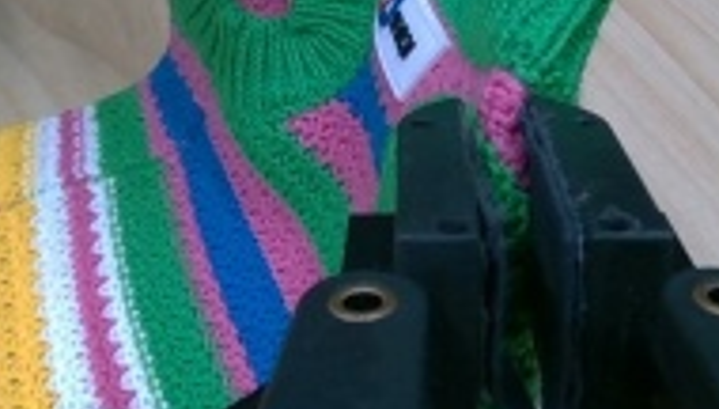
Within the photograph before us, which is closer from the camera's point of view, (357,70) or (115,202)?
(357,70)

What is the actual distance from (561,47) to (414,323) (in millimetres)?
63

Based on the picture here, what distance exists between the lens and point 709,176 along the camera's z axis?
0.22 metres

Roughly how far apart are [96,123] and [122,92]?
11mm

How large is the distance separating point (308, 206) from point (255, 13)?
0.05 metres

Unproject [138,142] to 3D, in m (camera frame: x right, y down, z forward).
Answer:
(-0.058, -0.017, 0.222)

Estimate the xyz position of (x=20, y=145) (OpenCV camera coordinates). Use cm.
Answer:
(-9.0, -1.6, 22.7)

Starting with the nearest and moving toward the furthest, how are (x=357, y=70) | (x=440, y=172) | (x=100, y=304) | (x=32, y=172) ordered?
(x=440, y=172), (x=357, y=70), (x=100, y=304), (x=32, y=172)

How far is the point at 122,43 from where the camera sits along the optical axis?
0.855 feet

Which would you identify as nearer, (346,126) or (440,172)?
(440,172)

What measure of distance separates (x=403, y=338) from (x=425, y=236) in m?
0.01

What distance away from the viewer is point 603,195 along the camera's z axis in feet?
0.26

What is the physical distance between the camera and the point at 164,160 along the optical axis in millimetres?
216

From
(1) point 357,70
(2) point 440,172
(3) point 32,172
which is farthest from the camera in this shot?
(3) point 32,172

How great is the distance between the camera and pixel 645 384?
7.7 cm

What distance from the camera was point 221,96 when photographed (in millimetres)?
205

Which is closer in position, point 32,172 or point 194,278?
point 194,278

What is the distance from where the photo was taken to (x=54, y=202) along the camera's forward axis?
0.21m

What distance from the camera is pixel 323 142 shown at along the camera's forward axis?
0.18 m

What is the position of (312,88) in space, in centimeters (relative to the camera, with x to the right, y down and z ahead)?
(-1.0, -2.6, 18.3)

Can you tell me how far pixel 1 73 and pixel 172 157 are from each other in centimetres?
7.6

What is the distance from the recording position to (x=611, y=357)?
0.08m

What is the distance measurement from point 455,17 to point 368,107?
1.53 inches
